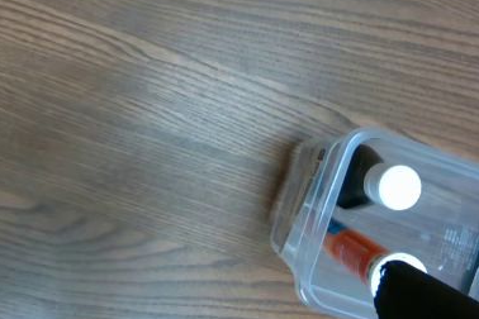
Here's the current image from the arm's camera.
How far is the container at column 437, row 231 from me, looking through this camera (inches)? 15.5
How far left or right of the fingertips is the white cap at column 393, row 184 (inches)? 5.5 to the right
Along the gripper's axis, how far is the white cap at column 393, row 184 ahead of the jaws (inches)? 6.0
If the gripper were to line up with the container, would it shift left or right? right
